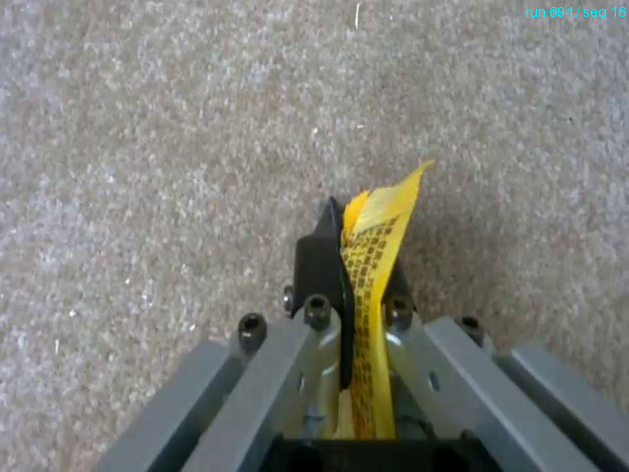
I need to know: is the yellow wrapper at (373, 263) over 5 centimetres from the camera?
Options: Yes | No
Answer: Yes
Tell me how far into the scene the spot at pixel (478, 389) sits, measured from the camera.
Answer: 6 centimetres.
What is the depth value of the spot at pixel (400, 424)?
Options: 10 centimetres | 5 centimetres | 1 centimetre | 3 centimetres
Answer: 10 centimetres
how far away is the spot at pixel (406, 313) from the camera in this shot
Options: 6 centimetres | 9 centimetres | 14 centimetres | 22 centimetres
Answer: 9 centimetres
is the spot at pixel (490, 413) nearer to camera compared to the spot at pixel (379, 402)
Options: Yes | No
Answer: Yes
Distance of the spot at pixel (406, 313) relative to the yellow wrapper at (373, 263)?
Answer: 2 centimetres.
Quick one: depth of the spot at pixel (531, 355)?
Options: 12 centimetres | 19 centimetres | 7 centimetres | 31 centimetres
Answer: 7 centimetres
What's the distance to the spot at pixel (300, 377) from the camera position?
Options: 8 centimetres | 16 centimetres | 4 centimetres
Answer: 8 centimetres
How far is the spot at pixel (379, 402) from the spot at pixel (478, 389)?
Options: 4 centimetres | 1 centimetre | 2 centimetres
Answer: 4 centimetres
